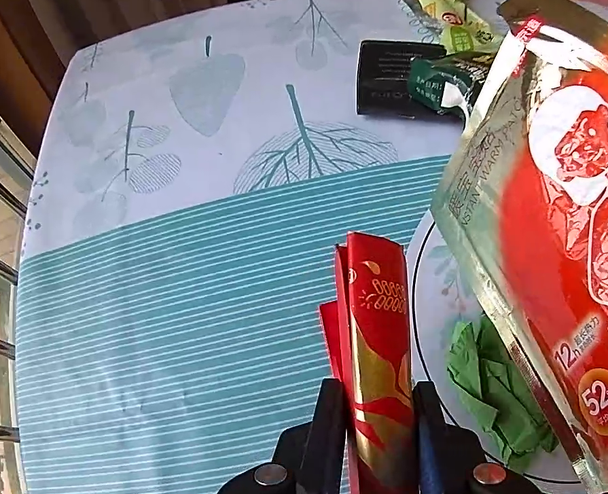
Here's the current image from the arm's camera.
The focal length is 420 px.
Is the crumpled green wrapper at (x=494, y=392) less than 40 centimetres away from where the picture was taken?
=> Yes.
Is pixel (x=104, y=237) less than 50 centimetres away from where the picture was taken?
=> Yes.
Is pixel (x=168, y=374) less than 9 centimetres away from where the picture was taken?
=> No.
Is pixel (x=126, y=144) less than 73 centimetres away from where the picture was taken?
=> Yes.
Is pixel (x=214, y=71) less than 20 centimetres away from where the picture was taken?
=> No.
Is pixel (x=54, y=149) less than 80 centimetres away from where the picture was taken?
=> Yes.
